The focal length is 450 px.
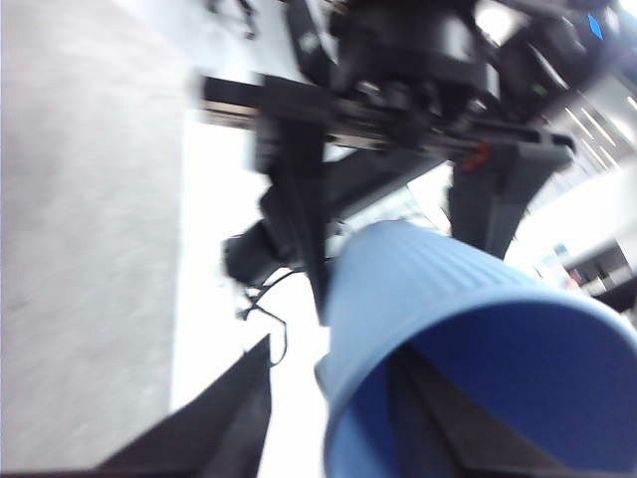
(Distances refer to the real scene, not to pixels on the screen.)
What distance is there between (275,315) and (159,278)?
0.504 ft

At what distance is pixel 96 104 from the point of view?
1.646ft

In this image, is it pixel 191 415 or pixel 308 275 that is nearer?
pixel 191 415

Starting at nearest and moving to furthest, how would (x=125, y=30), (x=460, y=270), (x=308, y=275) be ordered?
(x=460, y=270) → (x=308, y=275) → (x=125, y=30)

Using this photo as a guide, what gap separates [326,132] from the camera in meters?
0.182

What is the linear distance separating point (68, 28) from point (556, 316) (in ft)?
2.021

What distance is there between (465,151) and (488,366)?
0.402 feet

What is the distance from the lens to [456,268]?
10.6cm

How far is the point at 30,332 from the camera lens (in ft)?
1.043

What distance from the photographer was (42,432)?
289mm

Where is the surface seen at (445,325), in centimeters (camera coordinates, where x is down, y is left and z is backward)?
(3.2, -4.2, -16.7)

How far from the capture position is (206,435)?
7.7 cm

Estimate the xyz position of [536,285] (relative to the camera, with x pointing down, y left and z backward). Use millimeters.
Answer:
(10, -43, -95)

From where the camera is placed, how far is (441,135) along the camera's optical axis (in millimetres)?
209

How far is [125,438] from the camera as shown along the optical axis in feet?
1.078

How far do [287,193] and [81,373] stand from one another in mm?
245

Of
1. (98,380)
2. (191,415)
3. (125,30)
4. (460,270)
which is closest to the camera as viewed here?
(191,415)

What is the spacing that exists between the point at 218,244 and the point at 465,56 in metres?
0.409

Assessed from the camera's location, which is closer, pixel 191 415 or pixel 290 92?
pixel 191 415

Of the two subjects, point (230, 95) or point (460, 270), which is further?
point (230, 95)

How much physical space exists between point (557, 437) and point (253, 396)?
8.5cm

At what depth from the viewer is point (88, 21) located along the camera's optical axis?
0.575m

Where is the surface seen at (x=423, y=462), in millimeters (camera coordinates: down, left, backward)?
(44, -18, -89)
